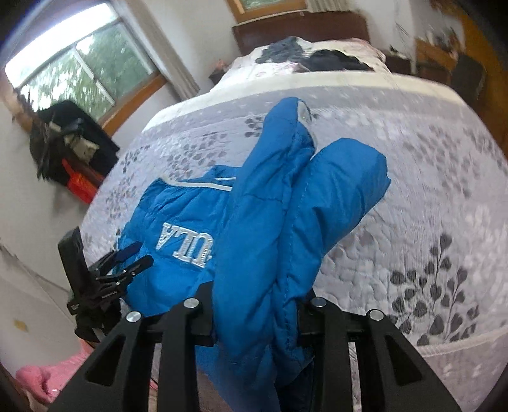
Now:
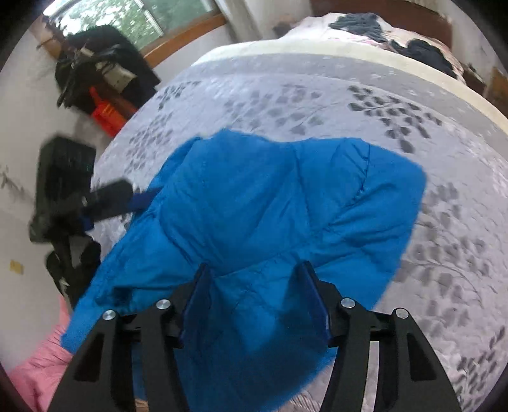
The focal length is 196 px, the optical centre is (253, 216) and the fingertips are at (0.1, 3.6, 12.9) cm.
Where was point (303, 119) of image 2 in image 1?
[214, 155]
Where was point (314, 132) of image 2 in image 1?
[220, 161]
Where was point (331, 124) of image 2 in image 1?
[231, 152]
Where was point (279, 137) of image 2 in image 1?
[200, 172]
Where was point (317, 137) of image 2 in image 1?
[222, 164]
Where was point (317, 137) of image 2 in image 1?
[222, 163]
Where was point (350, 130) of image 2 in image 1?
[243, 151]
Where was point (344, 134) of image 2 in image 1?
[239, 155]
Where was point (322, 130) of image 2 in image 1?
[225, 158]
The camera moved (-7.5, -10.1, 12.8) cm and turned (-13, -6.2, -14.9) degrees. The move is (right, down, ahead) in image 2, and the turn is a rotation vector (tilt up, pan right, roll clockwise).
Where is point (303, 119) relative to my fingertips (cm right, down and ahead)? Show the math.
In image 1: (214, 155)
Lens distortion: too large to triangulate
Depth ~ 28.3 cm
Right of the camera ~ 8.0 cm
Down from the camera ~ -15.8 cm
Offset = (right, down, depth) - fingertips = (8.0, -15.8, 28.3) - (0.1, 3.6, 12.9) = (7.9, -19.4, 15.4) cm
Is that point where the fingertips would close? no
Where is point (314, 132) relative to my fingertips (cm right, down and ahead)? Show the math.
In image 1: (220, 161)
Lens distortion: too large to triangulate
Depth ~ 26.5 cm
Right of the camera ~ 9.2 cm
Down from the camera ~ -12.7 cm
Offset = (right, down, depth) - fingertips = (9.2, -12.7, 26.5) - (0.1, 3.6, 12.9) = (9.1, -16.3, 13.6) cm
Is that point where the fingertips would close? no
